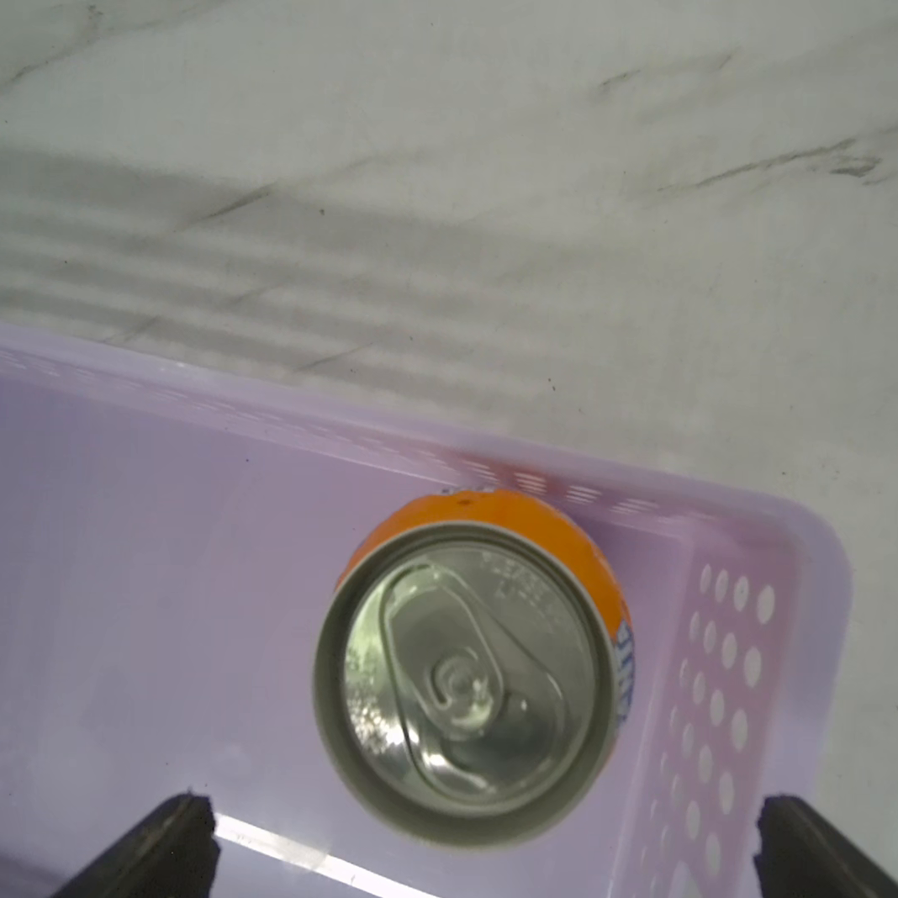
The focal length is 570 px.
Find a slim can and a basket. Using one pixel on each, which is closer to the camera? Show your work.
Slim can: pixel (476, 649), depth ≈ 10.0 cm
Basket: pixel (28, 537), depth ≈ 24.1 cm
Comparison: 10.0 < 24.1
Closer: slim can
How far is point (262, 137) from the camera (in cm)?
23.0
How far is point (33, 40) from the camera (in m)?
0.247
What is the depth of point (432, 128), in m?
0.220
